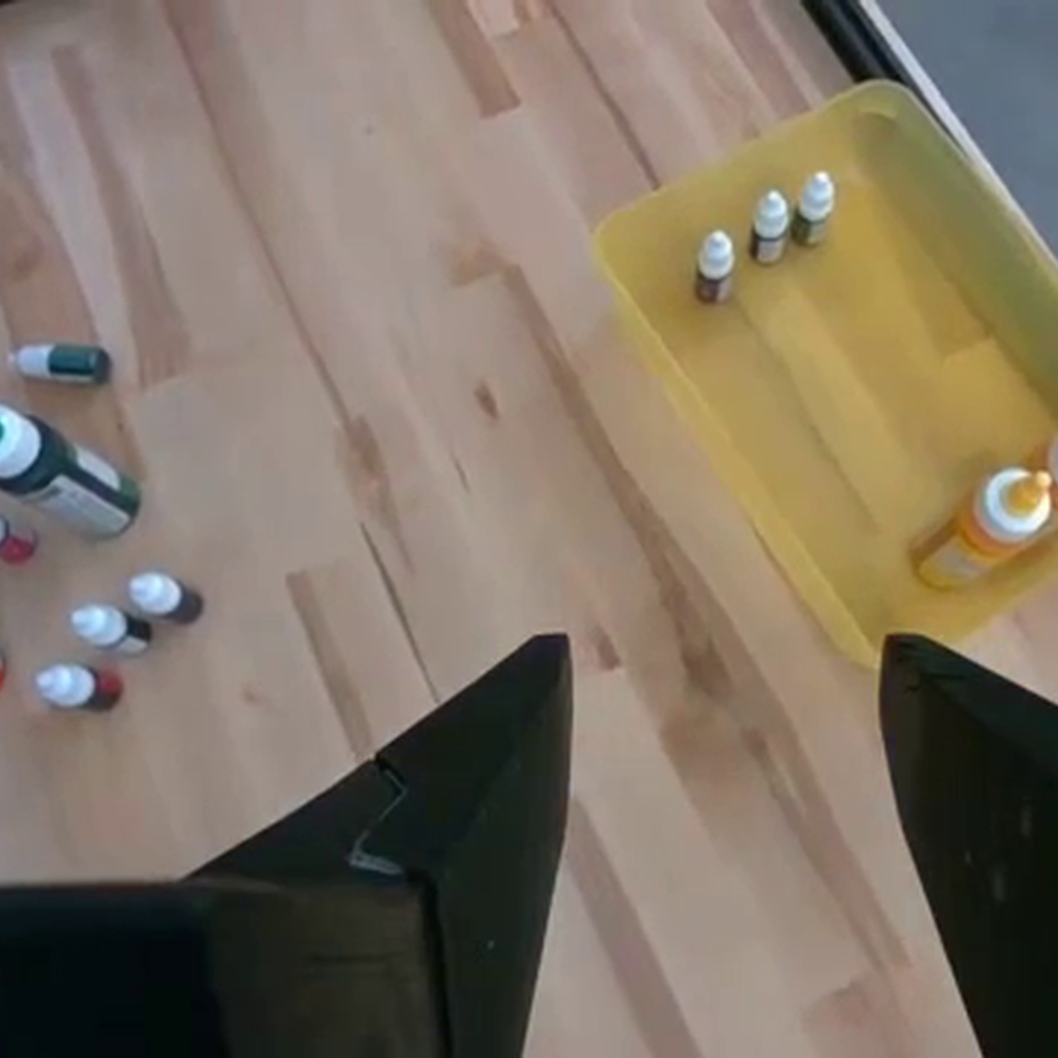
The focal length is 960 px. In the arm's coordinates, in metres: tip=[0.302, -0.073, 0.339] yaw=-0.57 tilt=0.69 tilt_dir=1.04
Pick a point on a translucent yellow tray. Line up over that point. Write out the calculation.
Translucent yellow tray: at (900, 357)
Where the gripper would land: (703, 809)
Offset right in the image ~ 0.108 m
Offset up in the image ~ 0.232 m
Image right, in the arm's axes = (cos(yaw), sin(yaw)) = (cos(-0.57), sin(-0.57)) = (0.842, -0.540)
Image up, in the arm's axes = (-sin(yaw), cos(yaw)) = (0.540, 0.842)
Move = offset right * image right + offset up * image up = 0.108 * (0.842, -0.540) + 0.232 * (0.540, 0.842) = (0.216, 0.137) m
New position = tip + move = (0.302, -0.073) + (0.216, 0.137) = (0.518, 0.064) m
Length of the move = sqrt(0.216**2 + 0.137**2) = 0.256 m
Lined up before moving (within 0.02 m)? 0.256 >= 0.02, so no
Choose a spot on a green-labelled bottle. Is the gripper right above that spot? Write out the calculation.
Green-labelled bottle: at (10, 445)
Where the gripper would land: (703, 809)
Offset right in the image ~ -0.285 m
Offset up in the image ~ 0.138 m
Image right, in the arm's axes = (cos(yaw), sin(yaw)) = (cos(-0.57), sin(-0.57)) = (0.842, -0.540)
Image up, in the arm's axes = (-sin(yaw), cos(yaw)) = (0.540, 0.842)
Move = offset right * image right + offset up * image up = -0.285 * (0.842, -0.540) + 0.138 * (0.540, 0.842) = (-0.165, 0.270) m
New position = tip + move = (0.302, -0.073) + (-0.165, 0.270) = (0.137, 0.197) m
Length of the move = sqrt((-0.165)**2 + 0.270**2) = 0.316 m
Lined up (within 0.02 m)? 0.316 >= 0.02, so no
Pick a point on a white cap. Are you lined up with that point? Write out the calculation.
White cap: at (715, 251)
Where the gripper would land: (703, 809)
Offset right in the image ~ 0.009 m
Offset up in the image ~ 0.267 m
Image right, in the arm's axes = (cos(yaw), sin(yaw)) = (cos(-0.57), sin(-0.57)) = (0.842, -0.540)
Image up, in the arm's axes = (-sin(yaw), cos(yaw)) = (0.540, 0.842)
Move = offset right * image right + offset up * image up = 0.009 * (0.842, -0.540) + 0.267 * (0.540, 0.842) = (0.152, 0.220) m
New position = tip + move = (0.302, -0.073) + (0.152, 0.220) = (0.454, 0.147) m
Length of the move = sqrt(0.152**2 + 0.220**2) = 0.267 m
Lined up (within 0.02 m)? 0.267 >= 0.02, so no
